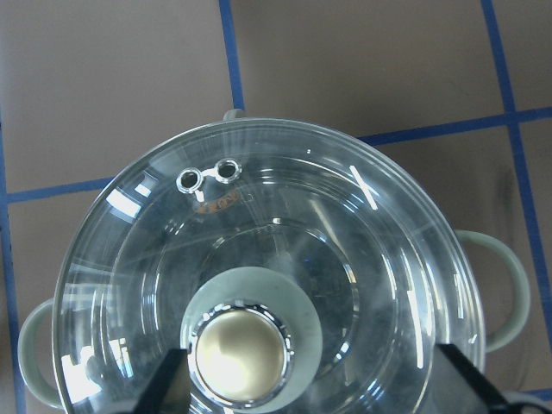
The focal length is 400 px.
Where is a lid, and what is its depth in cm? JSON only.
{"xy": [297, 289], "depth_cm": 19.6}
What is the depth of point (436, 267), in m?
0.226
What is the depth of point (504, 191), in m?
0.349
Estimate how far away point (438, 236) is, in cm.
22.2
